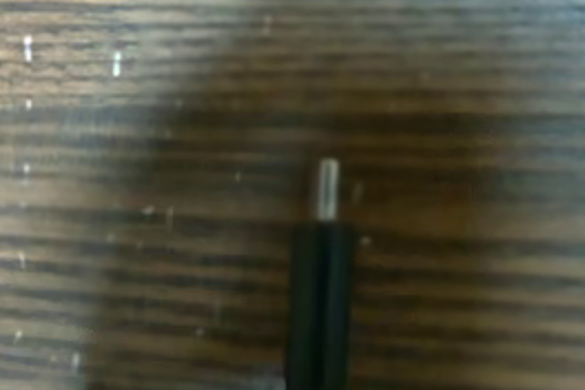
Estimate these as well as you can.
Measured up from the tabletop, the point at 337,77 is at 0.0 cm.
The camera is 9.5 cm above the tabletop.
